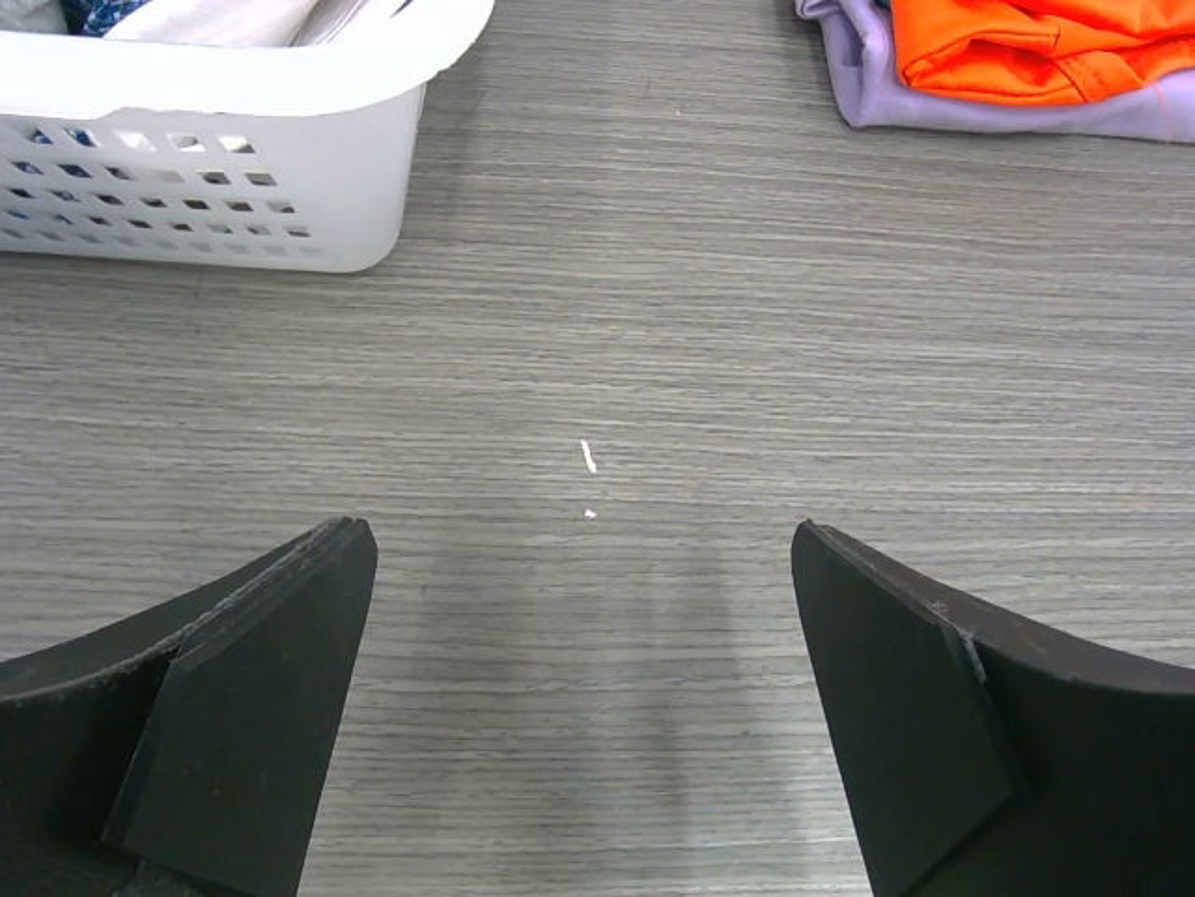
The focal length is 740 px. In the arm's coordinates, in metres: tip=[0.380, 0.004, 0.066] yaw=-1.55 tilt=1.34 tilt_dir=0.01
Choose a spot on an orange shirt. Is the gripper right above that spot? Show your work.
Orange shirt: pixel (994, 51)
Going straight down, the gripper lands at: (572, 607)
Offset right in the picture ≈ 0.140 m
Offset up in the picture ≈ 0.182 m
Picture right, in the arm's axes = (cos(yaw), sin(yaw)) = (cos(-1.55), sin(-1.55)) = (0.021, -1.000)
Picture up, in the arm's axes = (-sin(yaw), cos(yaw)) = (1.000, 0.021)
Move = offset right × picture right + offset up × picture up = 0.140 × (0.021, -1.000) + 0.182 × (1.000, 0.021) = (0.185, -0.136) m
Goal = tip + move = (0.380, 0.004) + (0.185, -0.136) = (0.565, -0.132) m
Distance to move = √(0.185² + (-0.136)²) = 0.230 m
Lined up (within 0.02 m)? 0.230 ≥ 0.02, so no
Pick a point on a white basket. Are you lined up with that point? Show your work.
White basket: pixel (146, 150)
Going straight down, the gripper lands at: (572, 607)
Offset right in the picture ≈ -0.098 m
Offset up in the picture ≈ 0.080 m
Picture right, in the arm's axes = (cos(yaw), sin(yaw)) = (cos(-1.55), sin(-1.55)) = (0.021, -1.000)
Picture up, in the arm's axes = (-sin(yaw), cos(yaw)) = (1.000, 0.021)
Move = offset right × picture right + offset up × picture up = -0.098 × (0.021, -1.000) + 0.080 × (1.000, 0.021) = (0.078, 0.100) m
Goal = tip + move = (0.380, 0.004) + (0.078, 0.100) = (0.458, 0.104) m
Distance to move = √(0.078² + 0.100²) = 0.127 m
Lined up (within 0.02 m)? 0.127 ≥ 0.02, so no
